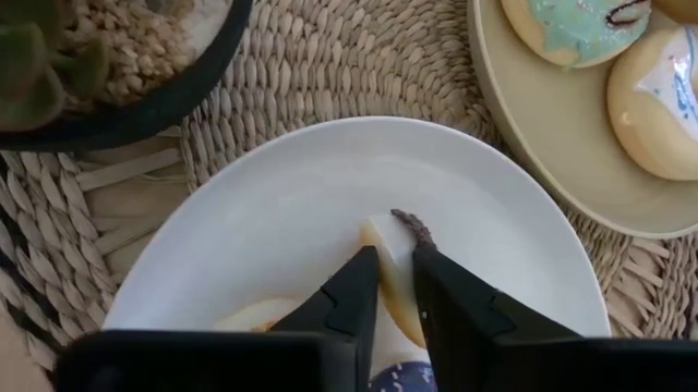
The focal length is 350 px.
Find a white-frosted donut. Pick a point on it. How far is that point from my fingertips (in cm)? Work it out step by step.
Where the fingertips would meet: pixel (385, 261), depth: about 11.0 cm
White-frosted donut: pixel (652, 107), depth: about 17.4 cm
Ahead = object depth - fingertip depth = 17.4 - 11.0 = 6.4 cm
Right of the fingertips: about 13.9 cm
Down from the fingertips: about -6.5 cm
Total distance = sqrt(ahead^2 + right^2 + down^2) = sqrt(6.4^2 + 13.9^2 + (-6.5)^2) = 16.6 cm
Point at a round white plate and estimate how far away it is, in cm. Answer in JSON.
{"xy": [251, 245], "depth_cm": 12.8}
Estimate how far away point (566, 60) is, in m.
0.17
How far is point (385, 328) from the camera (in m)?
0.13
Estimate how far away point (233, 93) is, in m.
0.14
